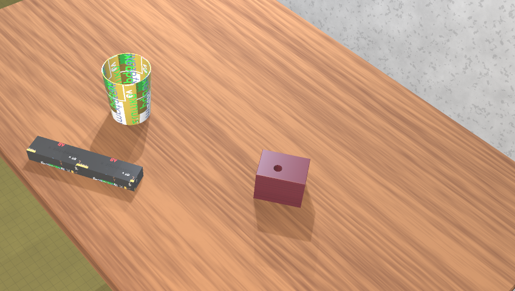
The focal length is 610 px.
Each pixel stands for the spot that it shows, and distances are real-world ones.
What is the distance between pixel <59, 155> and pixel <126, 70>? 6.3 inches.
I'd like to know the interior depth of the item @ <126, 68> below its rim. 3.0 inches.
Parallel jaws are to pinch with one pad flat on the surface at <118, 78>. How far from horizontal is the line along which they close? 4 deg.
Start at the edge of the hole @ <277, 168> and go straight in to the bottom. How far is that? 0.5 inches.
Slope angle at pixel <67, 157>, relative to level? 0 deg.
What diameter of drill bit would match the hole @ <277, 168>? 0.4 inches.
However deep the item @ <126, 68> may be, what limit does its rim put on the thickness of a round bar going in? 2.6 inches.
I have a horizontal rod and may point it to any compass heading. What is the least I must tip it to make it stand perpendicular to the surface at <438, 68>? 0 deg.
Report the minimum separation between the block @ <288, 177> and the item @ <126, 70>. 7.4 inches.
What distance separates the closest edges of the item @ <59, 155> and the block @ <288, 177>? 6.0 inches.
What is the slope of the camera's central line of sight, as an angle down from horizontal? 48 deg.
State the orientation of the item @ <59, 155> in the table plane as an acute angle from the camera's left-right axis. 17 deg.
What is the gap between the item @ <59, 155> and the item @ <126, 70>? 3.0 inches.
